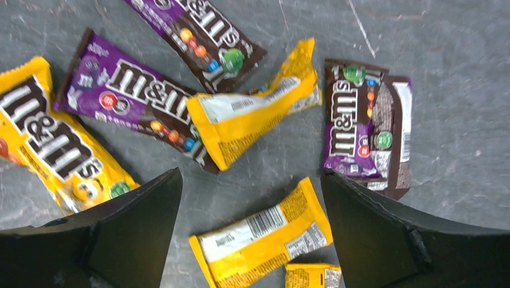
Prompt: Making a two-panel strip of the long purple packet at (139,99) and the face-down yellow packet at (261,237) arranged as they are in the photo, which panel goes on the right, the face-down yellow packet at (261,237) or the long purple packet at (139,99)? Return JSON.
Response: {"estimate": "the face-down yellow packet"}

Prompt: If the face-down yellow packet at (261,237) is nudged a bit to the left in the camera view, does the horizontal gap between it and the long purple packet at (139,99) shrink? Return JSON.
Response: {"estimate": "yes"}

